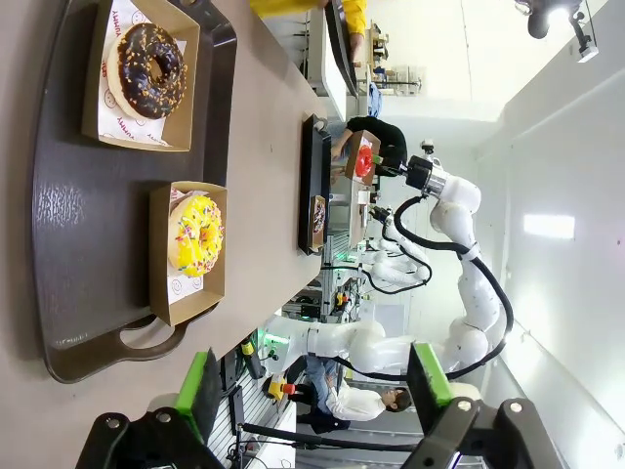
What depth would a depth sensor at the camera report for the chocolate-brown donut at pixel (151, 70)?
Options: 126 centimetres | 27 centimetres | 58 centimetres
27 centimetres
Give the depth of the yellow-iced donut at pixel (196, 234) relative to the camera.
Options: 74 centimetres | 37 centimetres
37 centimetres
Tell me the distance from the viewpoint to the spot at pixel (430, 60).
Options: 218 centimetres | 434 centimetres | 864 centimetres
434 centimetres
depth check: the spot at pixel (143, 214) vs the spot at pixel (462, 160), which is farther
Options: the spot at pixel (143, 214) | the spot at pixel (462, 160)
the spot at pixel (462, 160)
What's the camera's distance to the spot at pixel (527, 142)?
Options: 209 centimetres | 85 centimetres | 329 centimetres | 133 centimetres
329 centimetres
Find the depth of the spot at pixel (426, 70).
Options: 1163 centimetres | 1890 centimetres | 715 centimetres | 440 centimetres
440 centimetres
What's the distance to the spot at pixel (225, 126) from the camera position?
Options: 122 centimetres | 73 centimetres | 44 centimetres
44 centimetres
